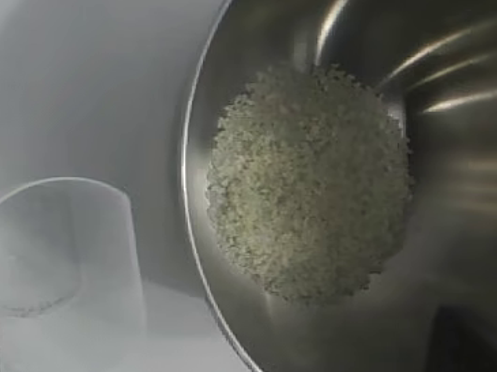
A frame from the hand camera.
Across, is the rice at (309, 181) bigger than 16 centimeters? no
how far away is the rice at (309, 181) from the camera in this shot 36.9 centimeters
